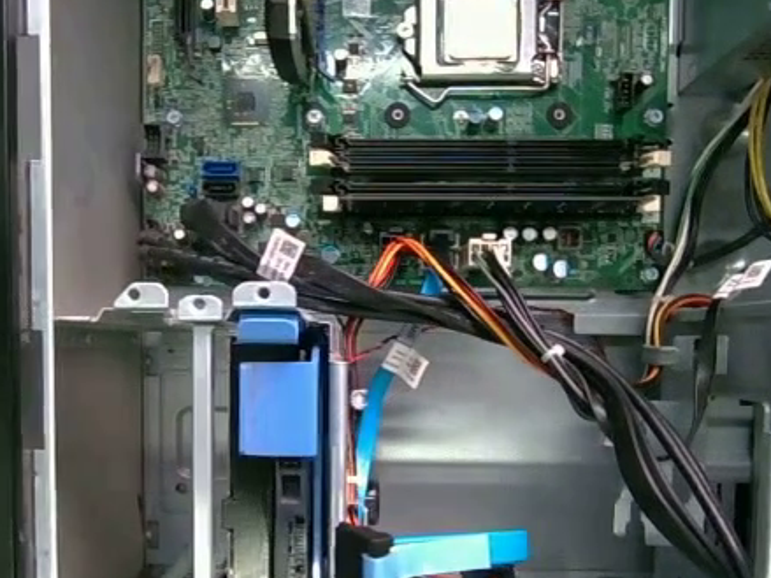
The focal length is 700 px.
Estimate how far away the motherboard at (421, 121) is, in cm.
32.5
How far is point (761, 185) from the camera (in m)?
0.292
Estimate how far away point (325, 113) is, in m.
0.323
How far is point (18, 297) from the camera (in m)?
0.179
